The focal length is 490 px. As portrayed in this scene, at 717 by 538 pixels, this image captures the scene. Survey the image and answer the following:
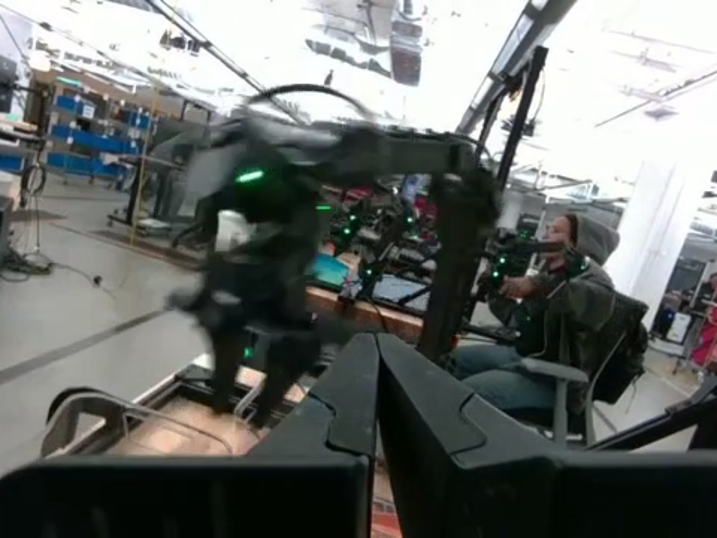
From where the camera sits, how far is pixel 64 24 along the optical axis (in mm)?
4951

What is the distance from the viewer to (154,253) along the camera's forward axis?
17.045 ft

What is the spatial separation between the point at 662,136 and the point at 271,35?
410.8cm

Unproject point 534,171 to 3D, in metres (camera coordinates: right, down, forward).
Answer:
(1.826, -1.021, 5.146)

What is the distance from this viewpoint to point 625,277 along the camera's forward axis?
16.167 ft

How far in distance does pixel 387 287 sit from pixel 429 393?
1940 mm

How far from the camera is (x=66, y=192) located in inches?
216.99

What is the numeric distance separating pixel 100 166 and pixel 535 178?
490.1cm

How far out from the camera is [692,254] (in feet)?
16.518

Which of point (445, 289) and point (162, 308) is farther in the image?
point (162, 308)

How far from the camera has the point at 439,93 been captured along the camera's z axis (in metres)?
5.209

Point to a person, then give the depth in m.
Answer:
(569, 313), 2.002 m

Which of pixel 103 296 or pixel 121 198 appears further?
pixel 121 198

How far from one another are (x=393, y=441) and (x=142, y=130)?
6.167 metres

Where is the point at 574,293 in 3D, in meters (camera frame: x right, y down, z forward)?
(0.870, 0.100, 1.995)

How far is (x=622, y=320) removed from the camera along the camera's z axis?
6.823 feet

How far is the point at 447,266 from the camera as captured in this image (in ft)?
2.096

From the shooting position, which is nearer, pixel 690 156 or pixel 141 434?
pixel 141 434
